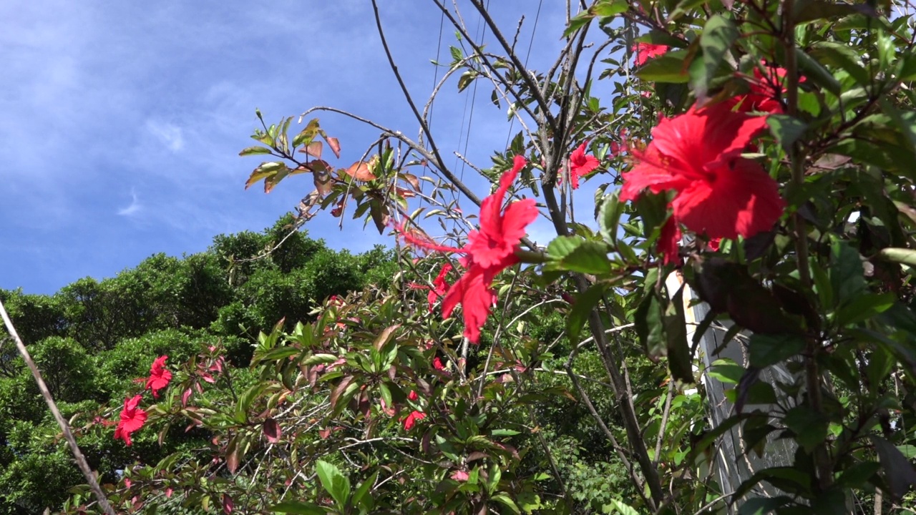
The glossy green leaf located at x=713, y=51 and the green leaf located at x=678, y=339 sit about 0.175 m from each other.
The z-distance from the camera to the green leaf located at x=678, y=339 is 0.565 m.
